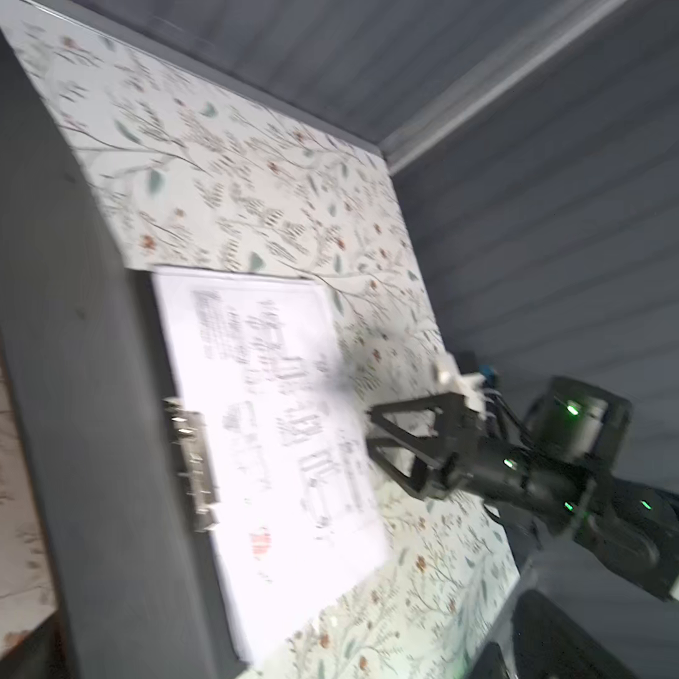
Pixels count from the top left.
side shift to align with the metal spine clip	left: 4 inches
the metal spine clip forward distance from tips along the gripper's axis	9 inches
